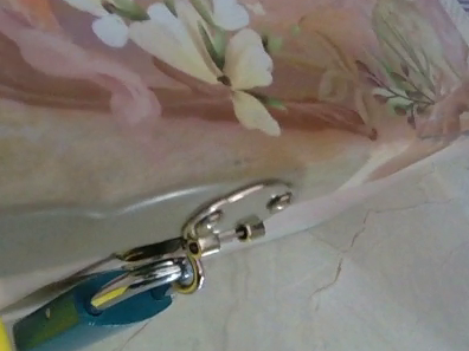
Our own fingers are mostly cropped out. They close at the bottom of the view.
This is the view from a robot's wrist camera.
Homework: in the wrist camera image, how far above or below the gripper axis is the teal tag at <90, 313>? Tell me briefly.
Estimate: 0.7 cm up.
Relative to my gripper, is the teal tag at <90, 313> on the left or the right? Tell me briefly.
Left, I think.
